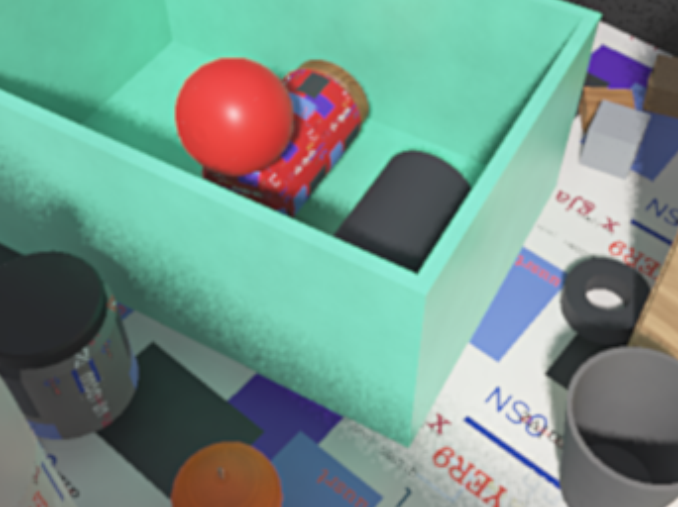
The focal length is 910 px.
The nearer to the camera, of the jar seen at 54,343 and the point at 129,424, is the jar seen at 54,343.
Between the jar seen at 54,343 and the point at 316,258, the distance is 16 cm.
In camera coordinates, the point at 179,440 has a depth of 59 cm.
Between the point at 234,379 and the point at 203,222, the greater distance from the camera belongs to the point at 234,379.
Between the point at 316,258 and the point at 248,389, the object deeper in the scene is the point at 248,389.
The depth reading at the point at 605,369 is 52 cm.
